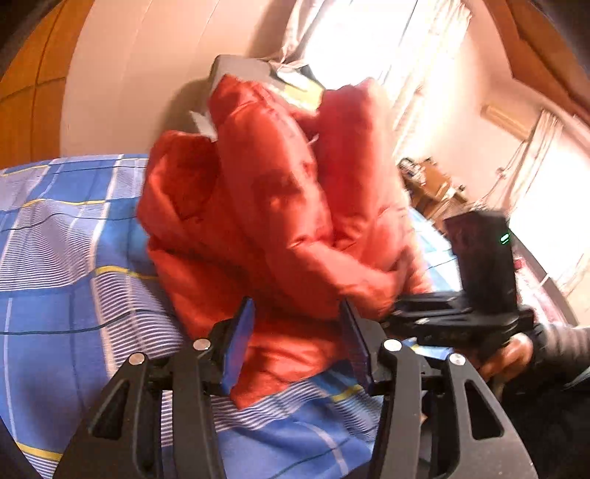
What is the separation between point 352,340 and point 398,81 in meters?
1.77

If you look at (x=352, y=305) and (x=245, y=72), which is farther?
(x=245, y=72)

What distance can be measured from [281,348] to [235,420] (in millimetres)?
61

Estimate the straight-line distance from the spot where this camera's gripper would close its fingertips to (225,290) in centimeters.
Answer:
5.0

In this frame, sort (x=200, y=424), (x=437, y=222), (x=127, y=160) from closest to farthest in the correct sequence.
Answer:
(x=200, y=424)
(x=127, y=160)
(x=437, y=222)

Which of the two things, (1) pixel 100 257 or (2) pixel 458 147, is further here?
(2) pixel 458 147

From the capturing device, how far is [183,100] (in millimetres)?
975

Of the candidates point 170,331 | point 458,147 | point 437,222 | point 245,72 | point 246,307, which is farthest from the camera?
point 458,147

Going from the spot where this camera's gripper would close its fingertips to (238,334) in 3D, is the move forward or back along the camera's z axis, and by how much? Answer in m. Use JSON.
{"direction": "back", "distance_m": 0.044}

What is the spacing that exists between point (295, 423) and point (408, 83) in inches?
75.02

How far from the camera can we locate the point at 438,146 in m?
2.02

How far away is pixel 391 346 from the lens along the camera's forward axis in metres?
0.07

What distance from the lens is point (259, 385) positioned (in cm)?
11.5

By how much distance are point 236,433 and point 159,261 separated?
0.13m

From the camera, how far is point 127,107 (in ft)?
2.71

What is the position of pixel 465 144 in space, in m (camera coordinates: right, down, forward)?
(2.065, -1.226, 1.943)

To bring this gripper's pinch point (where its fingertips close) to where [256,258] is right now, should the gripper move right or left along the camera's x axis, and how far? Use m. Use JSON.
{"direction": "left", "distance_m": 0.023}

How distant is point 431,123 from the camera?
1.75 meters

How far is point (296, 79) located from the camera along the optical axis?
96.1cm

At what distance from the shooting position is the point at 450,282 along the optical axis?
0.45 metres

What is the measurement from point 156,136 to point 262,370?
140.3cm

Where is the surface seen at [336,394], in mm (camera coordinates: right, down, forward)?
(34, 121, 154)

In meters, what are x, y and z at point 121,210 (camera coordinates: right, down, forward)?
(-0.214, -0.045, 0.219)

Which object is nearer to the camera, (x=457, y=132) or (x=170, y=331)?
(x=170, y=331)

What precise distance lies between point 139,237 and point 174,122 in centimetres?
120.8

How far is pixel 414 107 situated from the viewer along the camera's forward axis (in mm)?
1354

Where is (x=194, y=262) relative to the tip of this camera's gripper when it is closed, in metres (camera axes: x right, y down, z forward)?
(-0.071, -0.023, 0.020)
